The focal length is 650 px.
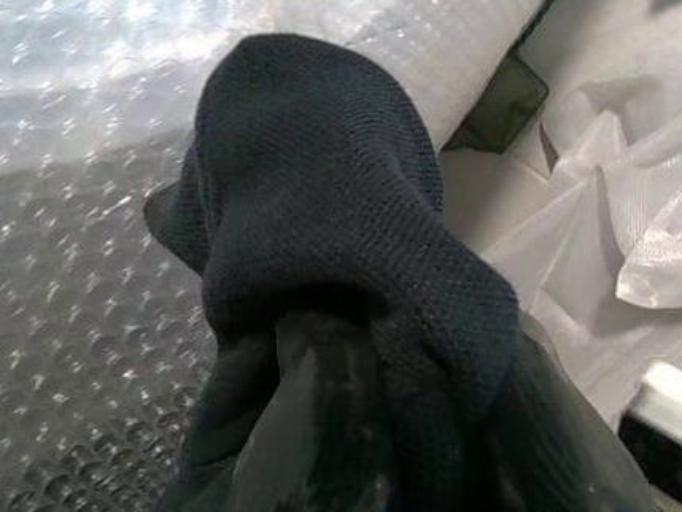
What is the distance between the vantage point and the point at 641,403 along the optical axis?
245mm

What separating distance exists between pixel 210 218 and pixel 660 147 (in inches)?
15.60

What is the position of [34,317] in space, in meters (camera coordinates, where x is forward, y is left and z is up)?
(0.161, 0.076, -0.015)

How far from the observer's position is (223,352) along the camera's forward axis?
9.5 cm

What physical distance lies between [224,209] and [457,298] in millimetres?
44

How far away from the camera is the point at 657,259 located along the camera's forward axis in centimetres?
41.4

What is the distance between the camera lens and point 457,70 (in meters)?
0.323

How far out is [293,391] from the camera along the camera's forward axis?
6.8cm

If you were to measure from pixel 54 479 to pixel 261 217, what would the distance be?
152 millimetres

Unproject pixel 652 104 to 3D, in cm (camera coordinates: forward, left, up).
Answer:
(45.1, -21.9, 10.6)

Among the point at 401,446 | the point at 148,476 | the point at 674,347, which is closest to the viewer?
the point at 401,446

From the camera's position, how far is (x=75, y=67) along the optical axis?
140 millimetres

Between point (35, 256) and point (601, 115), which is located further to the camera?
point (601, 115)

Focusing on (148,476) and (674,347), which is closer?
(148,476)

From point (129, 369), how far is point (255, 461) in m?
0.140

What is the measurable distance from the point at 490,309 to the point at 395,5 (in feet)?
0.631

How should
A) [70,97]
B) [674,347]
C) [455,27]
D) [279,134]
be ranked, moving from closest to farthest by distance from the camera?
[279,134] < [70,97] < [455,27] < [674,347]

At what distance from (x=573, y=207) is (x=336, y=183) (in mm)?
429

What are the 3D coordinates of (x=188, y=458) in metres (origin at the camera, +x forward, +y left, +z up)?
(0.094, 0.022, -0.029)

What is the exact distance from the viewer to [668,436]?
23.7cm

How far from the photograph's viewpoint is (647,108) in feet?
1.489

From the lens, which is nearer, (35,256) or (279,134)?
(279,134)

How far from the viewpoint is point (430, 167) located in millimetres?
98
